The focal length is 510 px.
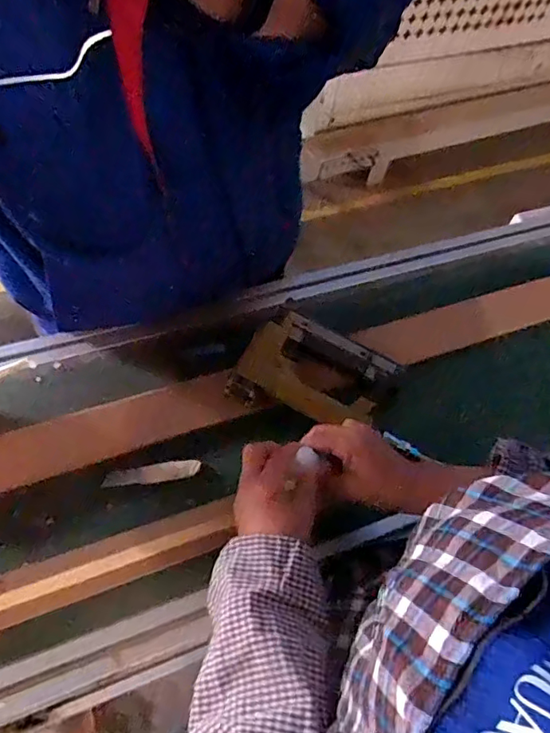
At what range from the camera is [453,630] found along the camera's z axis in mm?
213

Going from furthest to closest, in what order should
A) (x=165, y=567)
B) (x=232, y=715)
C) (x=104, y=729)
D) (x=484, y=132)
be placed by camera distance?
1. (x=484, y=132)
2. (x=104, y=729)
3. (x=165, y=567)
4. (x=232, y=715)

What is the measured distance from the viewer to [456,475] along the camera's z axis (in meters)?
0.465

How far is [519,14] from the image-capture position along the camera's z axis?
1.694m

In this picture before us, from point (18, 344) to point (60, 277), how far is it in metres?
0.120

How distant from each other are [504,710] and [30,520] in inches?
18.95

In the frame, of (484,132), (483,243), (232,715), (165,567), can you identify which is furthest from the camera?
(484,132)

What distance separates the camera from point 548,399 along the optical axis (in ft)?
2.240

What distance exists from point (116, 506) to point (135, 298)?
24.5cm

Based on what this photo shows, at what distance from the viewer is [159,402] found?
1.957 ft

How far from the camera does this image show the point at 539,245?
848 millimetres

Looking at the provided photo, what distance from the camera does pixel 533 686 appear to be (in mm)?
179

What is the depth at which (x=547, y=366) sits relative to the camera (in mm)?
708

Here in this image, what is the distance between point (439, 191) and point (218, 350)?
1720 millimetres

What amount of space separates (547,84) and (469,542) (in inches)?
91.00

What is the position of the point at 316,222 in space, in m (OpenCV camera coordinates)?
(0.157, -0.542, 1.945)

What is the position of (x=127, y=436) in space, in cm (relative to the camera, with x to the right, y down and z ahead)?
(-17.0, 8.1, 58.5)

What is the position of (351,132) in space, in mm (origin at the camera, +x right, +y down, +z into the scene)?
(269, -818, 1811)

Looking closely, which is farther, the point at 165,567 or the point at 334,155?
the point at 334,155

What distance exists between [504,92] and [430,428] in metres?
1.852

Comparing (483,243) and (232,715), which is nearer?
(232,715)

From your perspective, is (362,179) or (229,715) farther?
(362,179)

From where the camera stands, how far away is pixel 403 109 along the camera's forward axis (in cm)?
187.3
